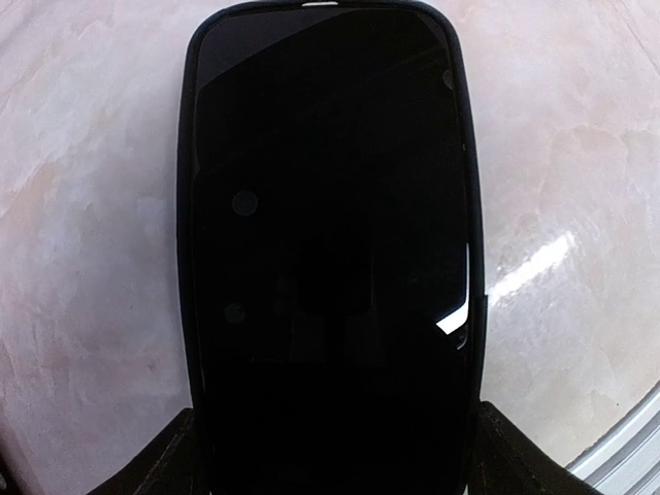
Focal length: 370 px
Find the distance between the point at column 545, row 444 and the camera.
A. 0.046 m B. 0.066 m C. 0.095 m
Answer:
C
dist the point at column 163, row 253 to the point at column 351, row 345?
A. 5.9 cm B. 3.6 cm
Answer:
A
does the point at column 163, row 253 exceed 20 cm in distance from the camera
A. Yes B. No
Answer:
B
